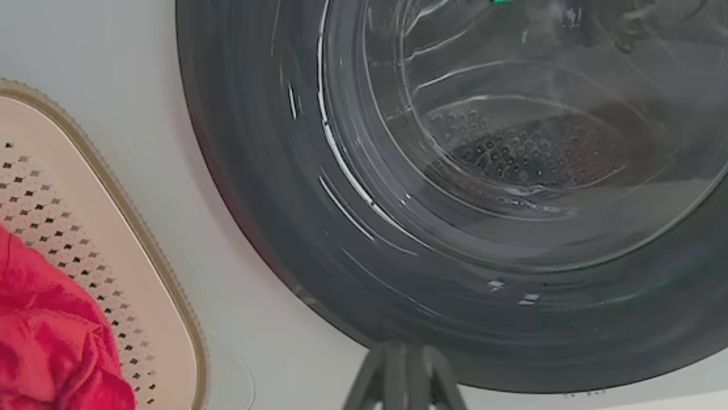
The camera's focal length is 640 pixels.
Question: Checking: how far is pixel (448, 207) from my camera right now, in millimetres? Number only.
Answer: 445

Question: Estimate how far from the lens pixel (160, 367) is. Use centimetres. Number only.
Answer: 46.6

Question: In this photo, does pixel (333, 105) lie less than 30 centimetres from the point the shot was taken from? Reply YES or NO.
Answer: NO

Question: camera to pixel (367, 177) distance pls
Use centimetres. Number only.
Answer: 43.8

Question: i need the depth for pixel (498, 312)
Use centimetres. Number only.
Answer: 42.4

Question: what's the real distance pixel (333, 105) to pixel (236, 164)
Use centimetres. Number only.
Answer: 7.6

